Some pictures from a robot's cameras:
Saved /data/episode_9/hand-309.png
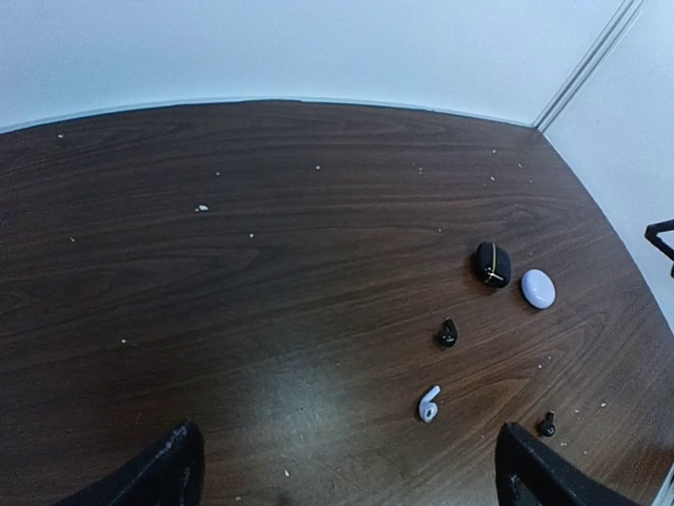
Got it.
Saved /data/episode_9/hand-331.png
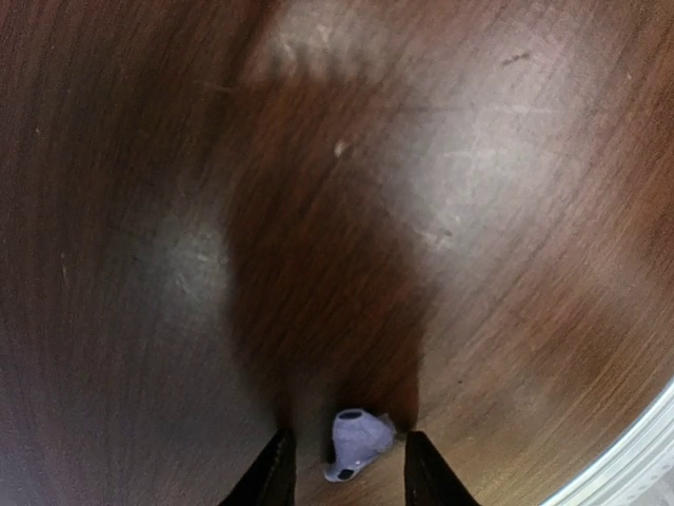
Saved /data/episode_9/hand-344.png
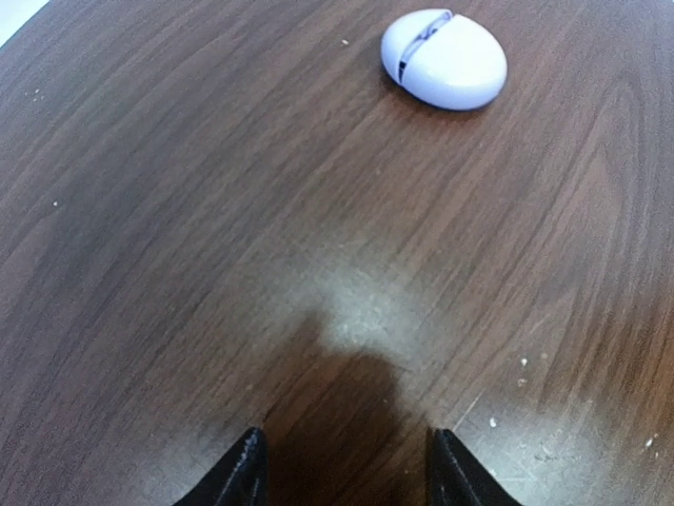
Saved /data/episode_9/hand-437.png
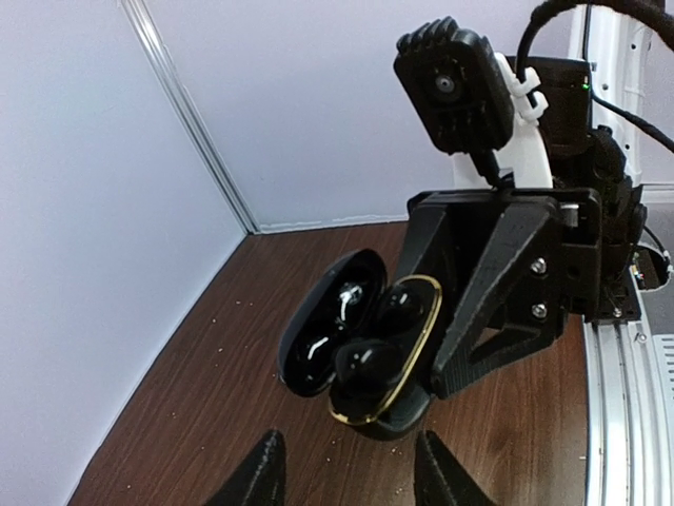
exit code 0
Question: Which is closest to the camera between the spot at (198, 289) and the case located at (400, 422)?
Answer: Pretty sure it's the case located at (400, 422).

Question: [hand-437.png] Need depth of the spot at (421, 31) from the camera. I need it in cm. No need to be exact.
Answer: The spot at (421, 31) sits about 11 centimetres away.

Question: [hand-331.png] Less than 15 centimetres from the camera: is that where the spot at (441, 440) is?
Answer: Yes.

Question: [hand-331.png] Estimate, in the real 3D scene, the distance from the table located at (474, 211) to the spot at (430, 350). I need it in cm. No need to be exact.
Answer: That's roughly 4 centimetres.

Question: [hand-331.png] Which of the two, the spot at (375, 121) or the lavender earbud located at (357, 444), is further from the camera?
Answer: The lavender earbud located at (357, 444), it's more distant.

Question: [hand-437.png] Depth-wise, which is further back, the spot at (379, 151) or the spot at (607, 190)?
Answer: The spot at (379, 151) is more distant.

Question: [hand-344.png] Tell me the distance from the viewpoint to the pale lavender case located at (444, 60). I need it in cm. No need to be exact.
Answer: About 11 centimetres from the camera.

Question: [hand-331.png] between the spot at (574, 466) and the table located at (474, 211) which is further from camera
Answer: Farther: the spot at (574, 466)

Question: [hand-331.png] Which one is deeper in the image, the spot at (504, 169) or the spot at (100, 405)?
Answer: The spot at (100, 405) is further.

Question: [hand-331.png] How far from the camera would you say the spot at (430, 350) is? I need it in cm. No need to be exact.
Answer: Roughly 8 centimetres from the viewpoint.

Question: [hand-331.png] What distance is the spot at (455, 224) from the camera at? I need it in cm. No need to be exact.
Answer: The depth is 7 centimetres.

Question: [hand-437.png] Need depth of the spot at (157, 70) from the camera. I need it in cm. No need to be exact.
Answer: Around 64 centimetres.

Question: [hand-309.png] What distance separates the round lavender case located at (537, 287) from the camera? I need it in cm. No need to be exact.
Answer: I'd estimate 37 centimetres.

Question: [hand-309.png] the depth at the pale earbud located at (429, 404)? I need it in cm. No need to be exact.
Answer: Approximately 27 centimetres.

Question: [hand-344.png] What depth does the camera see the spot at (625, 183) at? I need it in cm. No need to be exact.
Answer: I'd estimate 12 centimetres.

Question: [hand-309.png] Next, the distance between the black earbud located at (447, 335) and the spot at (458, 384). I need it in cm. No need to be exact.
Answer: They're about 5 centimetres apart.

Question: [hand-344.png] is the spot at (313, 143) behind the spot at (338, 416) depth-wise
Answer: Yes.

